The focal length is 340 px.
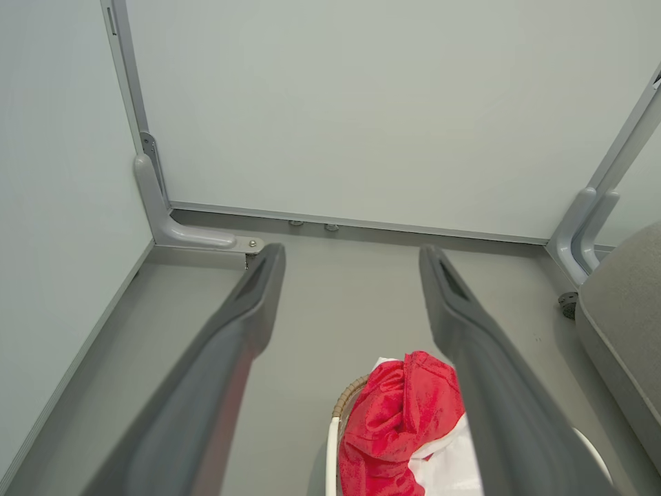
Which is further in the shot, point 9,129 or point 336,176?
point 336,176

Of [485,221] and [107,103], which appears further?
[485,221]

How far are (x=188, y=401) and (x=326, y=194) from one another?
697 millimetres

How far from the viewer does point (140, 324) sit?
24.05 inches

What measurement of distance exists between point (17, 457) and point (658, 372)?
83.1 centimetres

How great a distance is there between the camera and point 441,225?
2.613 feet

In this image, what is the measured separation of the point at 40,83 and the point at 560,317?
0.967m

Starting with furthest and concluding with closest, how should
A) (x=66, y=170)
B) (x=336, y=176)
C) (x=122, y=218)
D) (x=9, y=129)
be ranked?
(x=336, y=176), (x=122, y=218), (x=66, y=170), (x=9, y=129)

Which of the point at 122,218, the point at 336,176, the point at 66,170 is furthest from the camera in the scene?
the point at 336,176

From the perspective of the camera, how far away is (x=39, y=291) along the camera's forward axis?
1.263 ft

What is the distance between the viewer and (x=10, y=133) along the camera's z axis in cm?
31.8

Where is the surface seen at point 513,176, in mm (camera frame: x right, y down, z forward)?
(402, -156, 712)

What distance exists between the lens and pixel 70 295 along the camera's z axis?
1.441 feet

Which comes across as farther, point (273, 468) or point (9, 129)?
point (273, 468)

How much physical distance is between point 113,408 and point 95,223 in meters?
0.274

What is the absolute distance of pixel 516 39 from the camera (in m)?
0.542

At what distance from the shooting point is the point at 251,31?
1.768 ft

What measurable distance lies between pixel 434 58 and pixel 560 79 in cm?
24.4

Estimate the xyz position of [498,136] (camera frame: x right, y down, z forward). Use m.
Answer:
(0.340, -0.225, 0.655)

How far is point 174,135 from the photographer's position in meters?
0.654

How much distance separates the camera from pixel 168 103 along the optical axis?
616mm

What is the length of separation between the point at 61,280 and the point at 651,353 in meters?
0.819

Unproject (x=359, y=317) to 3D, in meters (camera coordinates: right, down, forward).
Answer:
(0.060, 0.138, 0.675)
